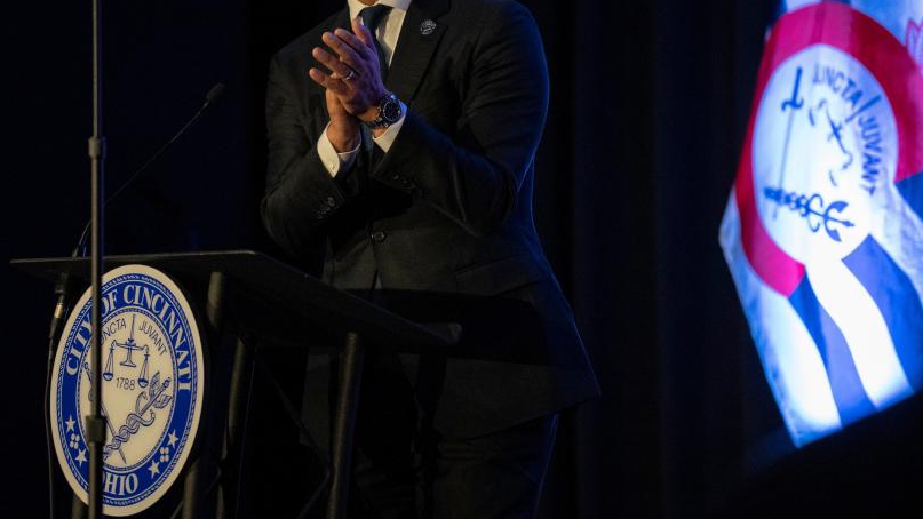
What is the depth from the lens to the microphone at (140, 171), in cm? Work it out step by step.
Edge pixels: (222, 83), (71, 254)
Actual size parallel to the image plane ~ 29.4 cm
Apparent size = sqrt((222 - 71)**2 + (254 - 83)**2) = 228 px
Focal length ~ 6110 px
Depth = focal length * actual size / apparent size = 6110 * 29.4 / 228 = 787.9 cm
